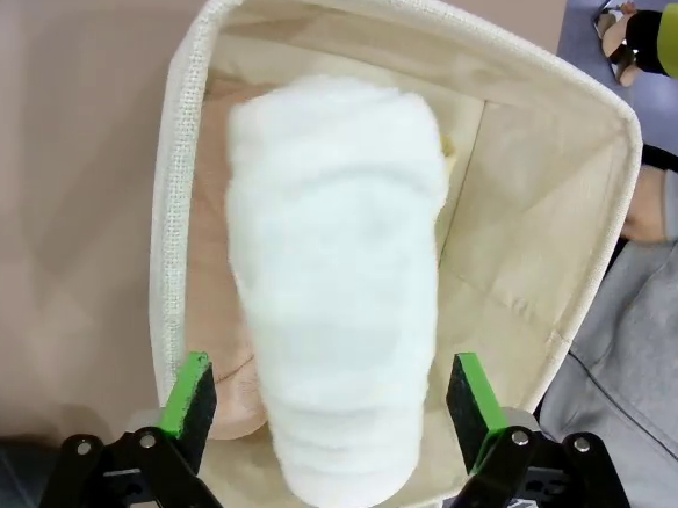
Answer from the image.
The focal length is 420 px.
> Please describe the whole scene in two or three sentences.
A cream-coloured bin with a woven rim stands on a brownish surface and contains a white, rolled item that looks like a towel, beside a peach-coloured one. Two black gripper jaws with green tips extend into the view from the bottom. Part of a person in grey clothing is visible at the right edge.
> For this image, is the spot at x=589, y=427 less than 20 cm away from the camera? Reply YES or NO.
NO
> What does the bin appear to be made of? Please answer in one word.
Fabric
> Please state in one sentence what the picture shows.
The picture shows a view from above of a light-coloured bin holding soft, folded or rolled cloth items, with two black and green gripper jaws at the lower edge.
